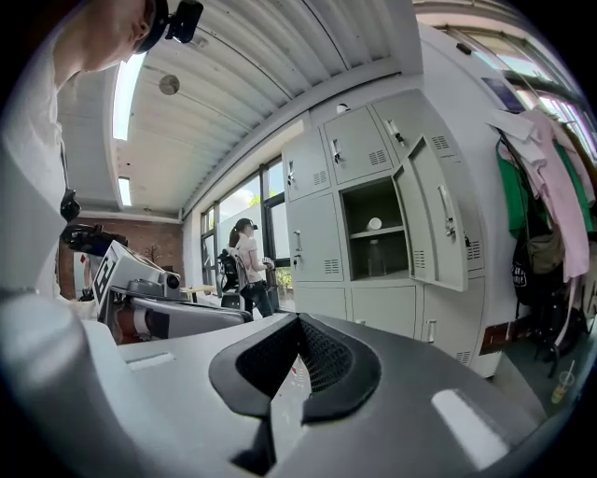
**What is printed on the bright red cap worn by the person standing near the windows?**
The cap worn by the person near the windows is dark, not bright red.

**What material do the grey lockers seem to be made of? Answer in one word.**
Metal

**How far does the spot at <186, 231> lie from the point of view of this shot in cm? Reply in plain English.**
I'd say 336.9cm.

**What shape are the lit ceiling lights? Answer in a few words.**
Long, thin rectangles

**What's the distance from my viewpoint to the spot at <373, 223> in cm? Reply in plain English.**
It's 57.7cm away.

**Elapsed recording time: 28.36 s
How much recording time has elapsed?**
The elapsed recording time is 28.36 s.

